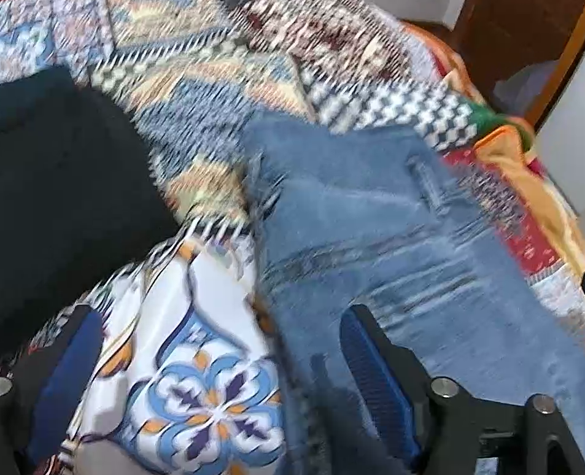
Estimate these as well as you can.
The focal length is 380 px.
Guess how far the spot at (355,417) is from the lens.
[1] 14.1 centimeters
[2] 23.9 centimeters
[1] 14.1 centimeters
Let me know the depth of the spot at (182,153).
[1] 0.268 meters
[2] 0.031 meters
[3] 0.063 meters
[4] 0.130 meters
[1] 0.268 meters
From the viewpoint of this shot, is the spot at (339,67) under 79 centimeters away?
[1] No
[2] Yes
[2] Yes
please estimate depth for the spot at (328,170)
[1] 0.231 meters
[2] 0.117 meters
[1] 0.231 meters
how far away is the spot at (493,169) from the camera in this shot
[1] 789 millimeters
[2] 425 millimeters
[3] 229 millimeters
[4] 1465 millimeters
[2] 425 millimeters
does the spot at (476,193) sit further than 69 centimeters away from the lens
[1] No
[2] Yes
[1] No
